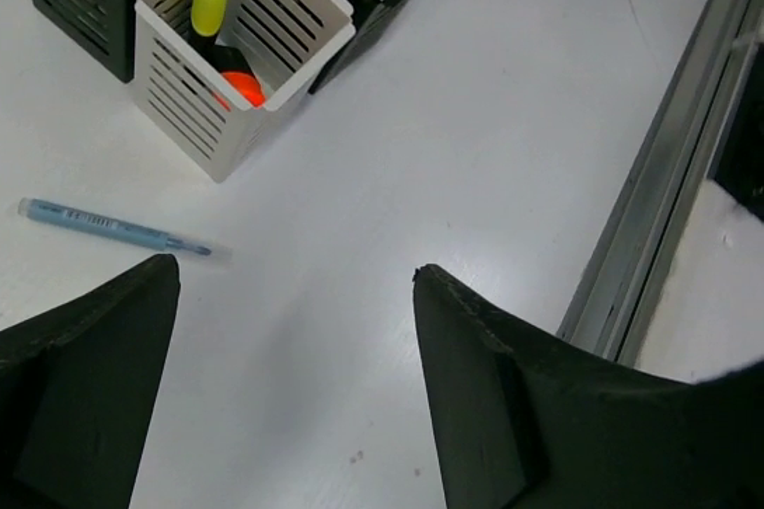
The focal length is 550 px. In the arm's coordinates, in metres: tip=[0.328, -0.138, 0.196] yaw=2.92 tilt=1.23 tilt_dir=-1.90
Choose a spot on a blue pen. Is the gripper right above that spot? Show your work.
Blue pen: pixel (112, 226)
Going straight down, the gripper lands at: (212, 339)
Error right in the image ~ -0.060 m
Error up in the image ~ 0.058 m
Image right, in the arm's axes = (cos(yaw), sin(yaw)) = (cos(2.92), sin(2.92)) = (-0.976, 0.220)
Image up, in the arm's axes = (-sin(yaw), cos(yaw)) = (-0.220, -0.976)
Move = error right * image right + error up * image up = -0.060 * (-0.976, 0.220) + 0.058 * (-0.220, -0.976) = (0.046, -0.070) m
New position = tip + move = (0.328, -0.138) + (0.046, -0.070) = (0.374, -0.208) m
Distance to move = sqrt(0.046**2 + (-0.070)**2) = 0.084 m
Lined up (within 0.02 m)? 0.084 >= 0.02, so no
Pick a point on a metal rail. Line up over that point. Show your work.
Metal rail: pixel (673, 208)
Going straight down, the gripper lands at: (212, 339)
Error right in the image ~ 0.383 m
Error up in the image ~ 0.123 m
Image right, in the arm's axes = (cos(yaw), sin(yaw)) = (cos(2.92), sin(2.92)) = (-0.976, 0.220)
Image up, in the arm's axes = (-sin(yaw), cos(yaw)) = (-0.220, -0.976)
Move = error right * image right + error up * image up = 0.383 * (-0.976, 0.220) + 0.123 * (-0.220, -0.976) = (-0.401, -0.036) m
New position = tip + move = (0.328, -0.138) + (-0.401, -0.036) = (-0.073, -0.174) m
Distance to move = sqrt((-0.401)**2 + (-0.036)**2) = 0.403 m
Already lined up (within 0.02 m)? 0.403 >= 0.02, so no
